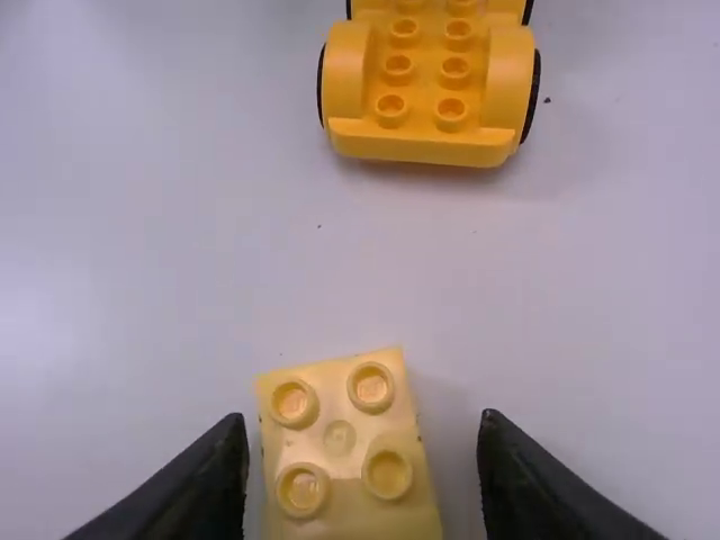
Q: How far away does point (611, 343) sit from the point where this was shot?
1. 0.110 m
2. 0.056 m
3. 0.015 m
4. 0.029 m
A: 1
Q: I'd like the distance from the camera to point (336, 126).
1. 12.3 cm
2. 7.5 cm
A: 1
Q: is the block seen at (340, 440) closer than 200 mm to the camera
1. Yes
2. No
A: 1
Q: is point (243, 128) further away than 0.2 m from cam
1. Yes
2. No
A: 2
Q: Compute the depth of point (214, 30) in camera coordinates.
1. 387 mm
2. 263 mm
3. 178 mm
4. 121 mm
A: 3
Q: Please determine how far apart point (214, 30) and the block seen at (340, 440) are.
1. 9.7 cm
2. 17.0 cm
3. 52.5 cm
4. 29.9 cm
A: 2
